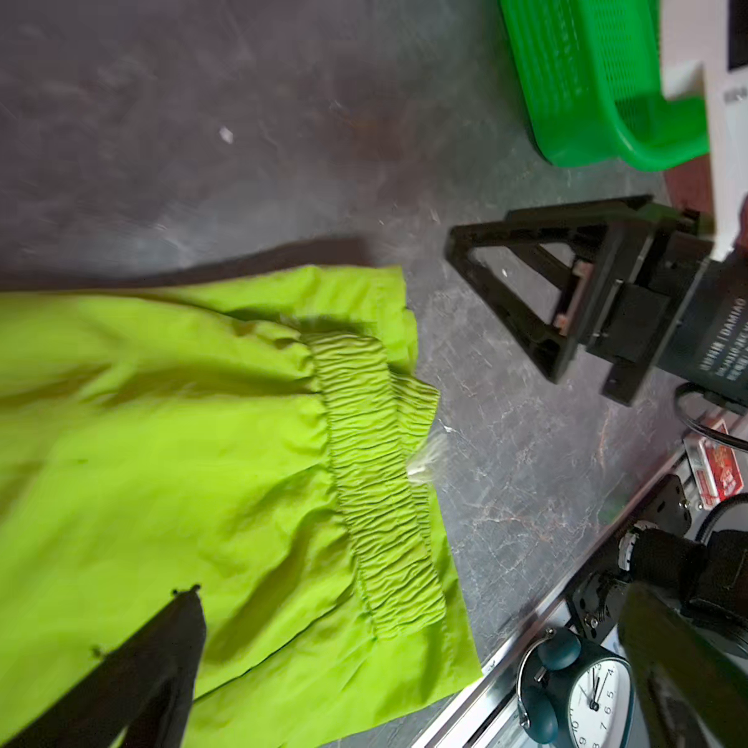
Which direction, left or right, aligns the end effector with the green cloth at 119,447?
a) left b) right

a) left

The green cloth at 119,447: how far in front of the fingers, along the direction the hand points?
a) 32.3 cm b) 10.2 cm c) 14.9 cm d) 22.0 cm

b) 10.2 cm

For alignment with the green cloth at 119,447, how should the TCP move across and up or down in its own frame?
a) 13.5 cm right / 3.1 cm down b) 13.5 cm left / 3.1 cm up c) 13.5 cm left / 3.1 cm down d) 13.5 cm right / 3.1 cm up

c) 13.5 cm left / 3.1 cm down

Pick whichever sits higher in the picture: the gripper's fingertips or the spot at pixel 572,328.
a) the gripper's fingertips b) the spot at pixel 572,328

b) the spot at pixel 572,328

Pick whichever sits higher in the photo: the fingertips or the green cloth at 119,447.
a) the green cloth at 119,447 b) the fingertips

a) the green cloth at 119,447

